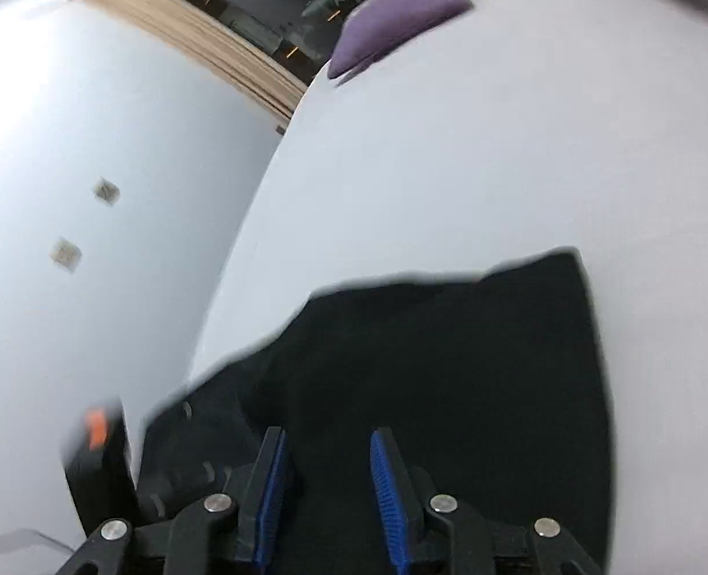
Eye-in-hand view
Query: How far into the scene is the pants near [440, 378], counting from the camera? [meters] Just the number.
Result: 0.218
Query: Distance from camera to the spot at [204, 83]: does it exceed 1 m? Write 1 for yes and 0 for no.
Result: 1
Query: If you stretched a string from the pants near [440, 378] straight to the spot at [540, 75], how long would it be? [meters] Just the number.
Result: 0.413
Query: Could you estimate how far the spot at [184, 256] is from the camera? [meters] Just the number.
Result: 1.461
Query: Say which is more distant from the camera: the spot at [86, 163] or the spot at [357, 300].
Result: spot at [86, 163]
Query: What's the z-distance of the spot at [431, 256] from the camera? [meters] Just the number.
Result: 0.299
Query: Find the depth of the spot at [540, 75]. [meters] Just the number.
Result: 0.354
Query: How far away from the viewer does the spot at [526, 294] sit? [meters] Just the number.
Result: 0.216
